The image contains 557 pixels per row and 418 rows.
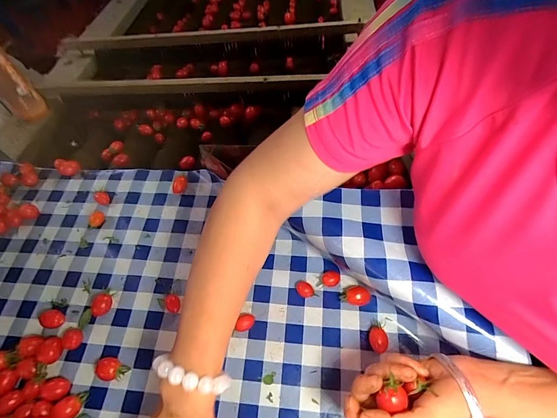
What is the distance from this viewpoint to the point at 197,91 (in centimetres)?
66.9

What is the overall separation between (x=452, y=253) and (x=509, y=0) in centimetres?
18.6

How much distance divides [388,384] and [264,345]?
177 mm

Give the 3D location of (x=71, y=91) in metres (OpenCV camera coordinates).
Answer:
(-0.454, -0.256, 0.690)

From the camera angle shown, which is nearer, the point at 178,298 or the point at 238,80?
the point at 178,298

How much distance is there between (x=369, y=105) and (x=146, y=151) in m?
0.599

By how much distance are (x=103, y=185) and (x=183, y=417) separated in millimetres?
441

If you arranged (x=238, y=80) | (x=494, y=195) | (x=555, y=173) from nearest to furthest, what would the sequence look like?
(x=555, y=173) < (x=494, y=195) < (x=238, y=80)

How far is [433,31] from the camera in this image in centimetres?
17.9

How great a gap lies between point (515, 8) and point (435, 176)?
0.371 ft

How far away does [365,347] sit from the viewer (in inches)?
16.11

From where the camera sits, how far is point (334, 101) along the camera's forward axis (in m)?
0.237

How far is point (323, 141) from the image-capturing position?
254mm

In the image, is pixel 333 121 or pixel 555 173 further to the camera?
pixel 333 121

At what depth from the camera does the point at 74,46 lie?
862 millimetres

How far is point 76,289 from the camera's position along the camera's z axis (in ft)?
1.566

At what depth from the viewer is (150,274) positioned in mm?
479

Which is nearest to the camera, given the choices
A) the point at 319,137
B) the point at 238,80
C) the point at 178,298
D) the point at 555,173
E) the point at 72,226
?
the point at 555,173

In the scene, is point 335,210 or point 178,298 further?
point 178,298

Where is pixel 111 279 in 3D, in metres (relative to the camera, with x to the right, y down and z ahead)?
(-0.255, 0.108, 0.481)

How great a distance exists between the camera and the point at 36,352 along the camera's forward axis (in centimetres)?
42.1

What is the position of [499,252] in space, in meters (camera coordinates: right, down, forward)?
(0.165, 0.032, 0.234)

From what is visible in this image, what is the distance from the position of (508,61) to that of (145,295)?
47.9cm
